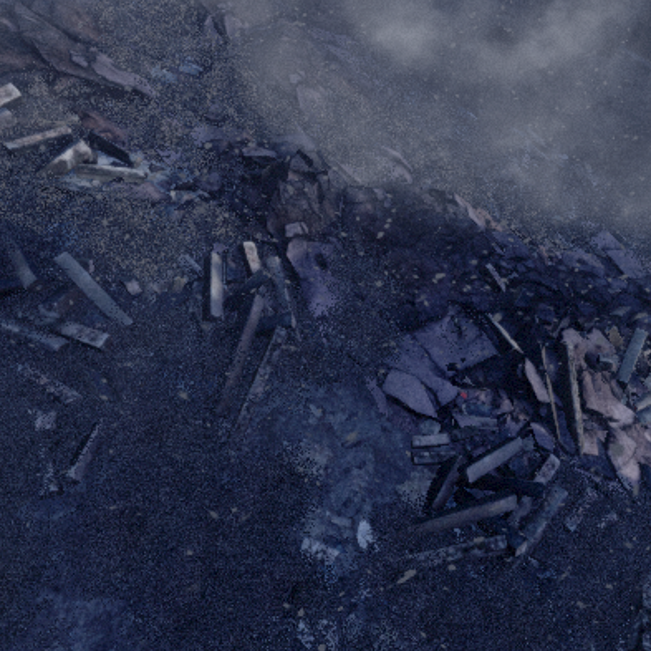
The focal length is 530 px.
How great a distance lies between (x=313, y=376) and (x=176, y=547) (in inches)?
106

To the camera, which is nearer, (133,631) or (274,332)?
(133,631)

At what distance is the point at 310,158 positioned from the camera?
932 centimetres

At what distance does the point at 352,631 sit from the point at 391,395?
289cm

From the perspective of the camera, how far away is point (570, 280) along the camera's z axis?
943 cm

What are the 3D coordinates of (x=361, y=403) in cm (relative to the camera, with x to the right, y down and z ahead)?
(52, 105, 713)

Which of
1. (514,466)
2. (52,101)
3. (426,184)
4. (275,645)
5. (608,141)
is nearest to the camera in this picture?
(275,645)

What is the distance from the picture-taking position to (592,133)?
13.1 metres

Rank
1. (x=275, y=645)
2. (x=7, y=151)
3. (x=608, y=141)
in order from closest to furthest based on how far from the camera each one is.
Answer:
(x=275, y=645) < (x=7, y=151) < (x=608, y=141)

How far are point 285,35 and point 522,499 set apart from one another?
32.6 ft

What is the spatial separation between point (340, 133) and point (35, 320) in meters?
6.53

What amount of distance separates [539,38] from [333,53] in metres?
4.48

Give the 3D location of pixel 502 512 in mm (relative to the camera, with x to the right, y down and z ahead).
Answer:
(2161, 2260, 6232)

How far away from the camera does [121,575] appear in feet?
16.8

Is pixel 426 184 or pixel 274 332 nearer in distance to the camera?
pixel 274 332

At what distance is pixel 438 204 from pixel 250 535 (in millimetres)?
6365

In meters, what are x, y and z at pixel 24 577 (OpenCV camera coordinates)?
(-2.51, 2.12, 4.70)

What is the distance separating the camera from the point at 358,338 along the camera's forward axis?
7395 mm

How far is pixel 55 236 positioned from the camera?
725 cm

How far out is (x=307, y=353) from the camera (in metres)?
7.23

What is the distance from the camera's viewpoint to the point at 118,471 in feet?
18.8

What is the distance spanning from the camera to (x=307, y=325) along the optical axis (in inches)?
287

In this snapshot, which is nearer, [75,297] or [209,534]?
[209,534]
